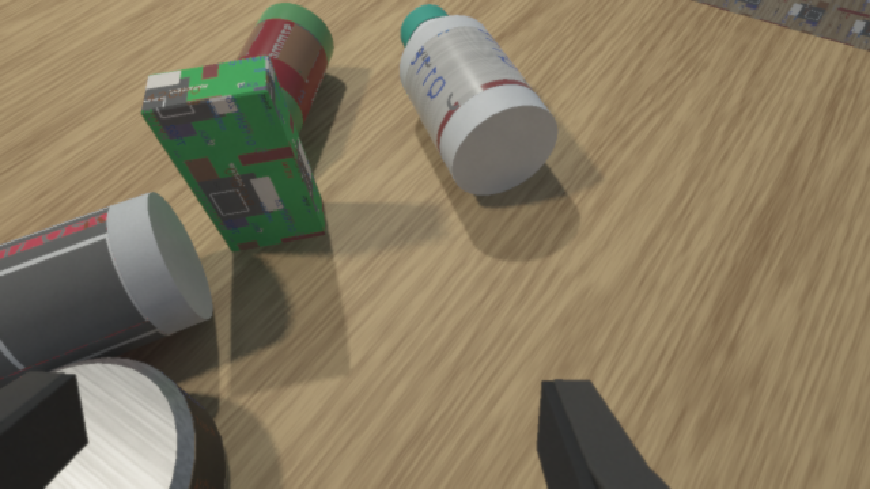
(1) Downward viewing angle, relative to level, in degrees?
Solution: 54°
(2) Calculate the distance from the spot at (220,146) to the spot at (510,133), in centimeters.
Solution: 12.0 cm
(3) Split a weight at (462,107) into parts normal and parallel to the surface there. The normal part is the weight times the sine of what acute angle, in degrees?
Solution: 55°
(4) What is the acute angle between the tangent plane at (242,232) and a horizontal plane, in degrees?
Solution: 90°
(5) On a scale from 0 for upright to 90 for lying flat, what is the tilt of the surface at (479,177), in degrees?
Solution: 0°
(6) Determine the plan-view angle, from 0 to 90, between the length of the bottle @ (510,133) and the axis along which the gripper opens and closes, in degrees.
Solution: 69°
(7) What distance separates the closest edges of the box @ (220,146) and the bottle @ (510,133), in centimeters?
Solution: 5.9 cm
